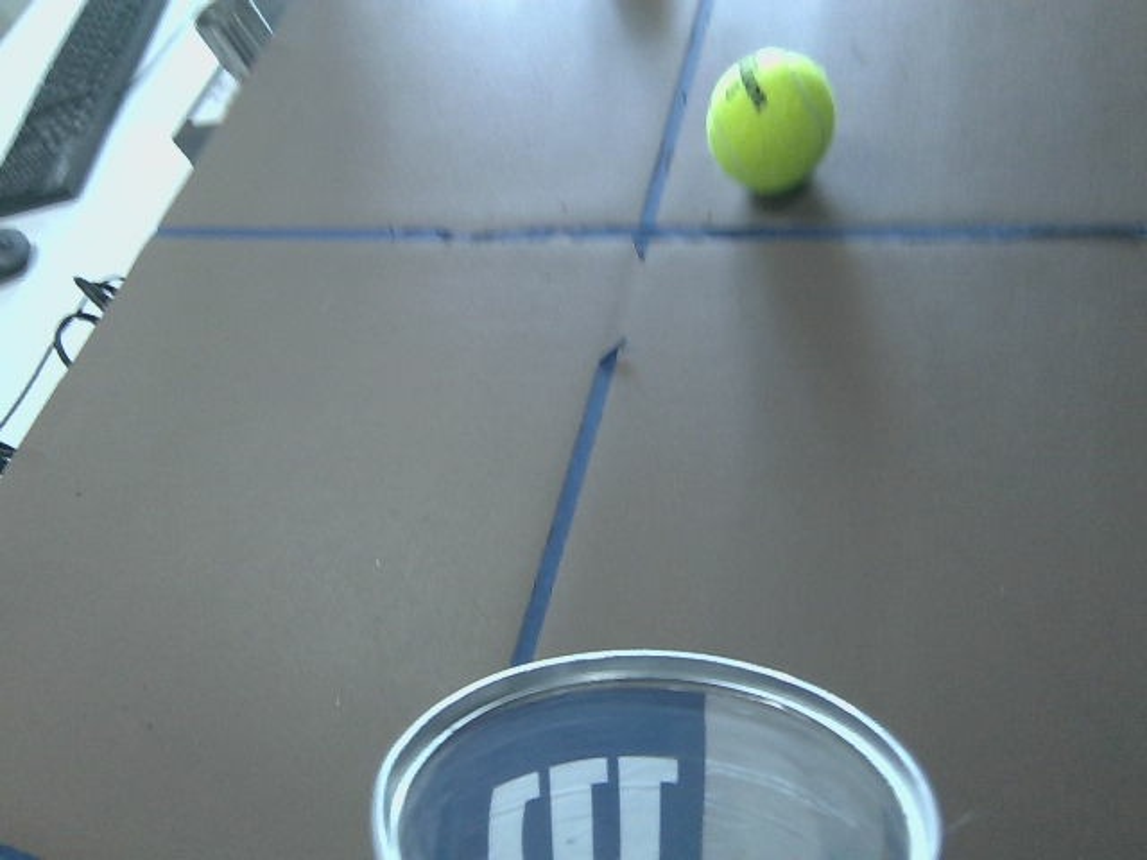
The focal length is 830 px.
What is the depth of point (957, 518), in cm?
35.6
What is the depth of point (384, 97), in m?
0.662
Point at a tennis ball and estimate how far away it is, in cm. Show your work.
Pixel: (771, 117)
Opposite edges: (717, 82), (823, 152)
Span in the image = sqrt((823 - 717)^2 + (152 - 82)^2) = 127 px
True span ≈ 7.0 cm
Distance from the camera = focal length * true span / span in the image = 830 * 7.0 / 127 = 45.7 cm
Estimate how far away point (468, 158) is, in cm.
59.0
